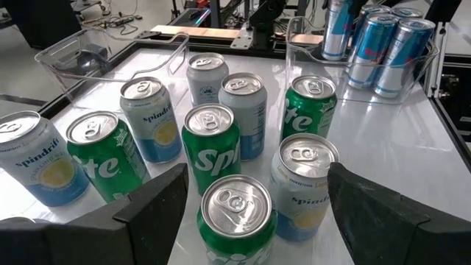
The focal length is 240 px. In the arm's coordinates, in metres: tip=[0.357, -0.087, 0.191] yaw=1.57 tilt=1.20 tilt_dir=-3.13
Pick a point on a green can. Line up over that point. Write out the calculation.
Green can: at (235, 216)
Going straight down, the gripper lands: below the image
Gap right in the image ≈ -0.013 m
Gap up in the image ≈ 0.025 m
Image right, in the arm's axes = (cos(yaw), sin(yaw)) = (cos(1.57), sin(1.57)) = (0.001, 1.000)
Image up, in the arm's axes = (-sin(yaw), cos(yaw)) = (-1.000, 0.001)
Move = gap right · image right + gap up · image up = -0.013 · (0.001, 1.000) + 0.025 · (-1.000, 0.001) = (-0.025, -0.013) m
Goal = tip + move = (0.357, -0.087) + (-0.025, -0.013) = (0.332, -0.100) m
Distance to move = √((-0.025)² + (-0.013)²) = 0.028 m
Lined up before moving (within 0.02 m)? 0.028 ≥ 0.02, so no
